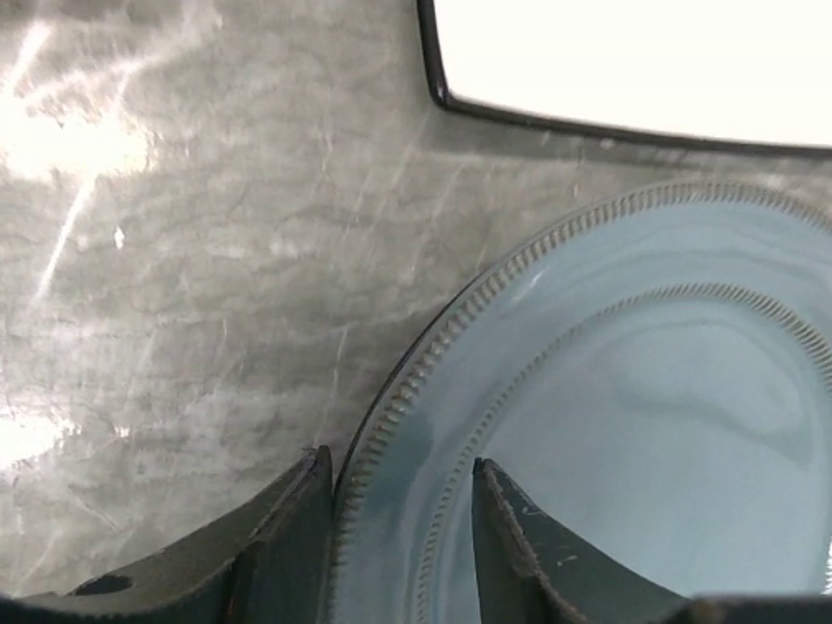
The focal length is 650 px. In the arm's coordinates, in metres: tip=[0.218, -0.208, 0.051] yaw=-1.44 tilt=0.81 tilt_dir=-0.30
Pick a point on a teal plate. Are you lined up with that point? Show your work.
Teal plate: at (688, 364)
Spot straight below the gripper: (392, 463)
Offset right in the image: about 0.097 m
Offset up in the image: about 0.019 m
Image right, in the arm's axes = (cos(yaw), sin(yaw)) = (cos(-1.44), sin(-1.44)) = (0.130, -0.991)
Image up, in the arm's axes = (-sin(yaw), cos(yaw)) = (0.991, 0.130)
Move = offset right * image right + offset up * image up = 0.097 * (0.130, -0.991) + 0.019 * (0.991, 0.130) = (0.031, -0.094) m
Target = tip + move = (0.218, -0.208) + (0.031, -0.094) = (0.249, -0.302) m
Distance to move = sqrt(0.031^2 + (-0.094)^2) = 0.099 m
Lined up (within 0.02 m)? 0.099 >= 0.02, so no
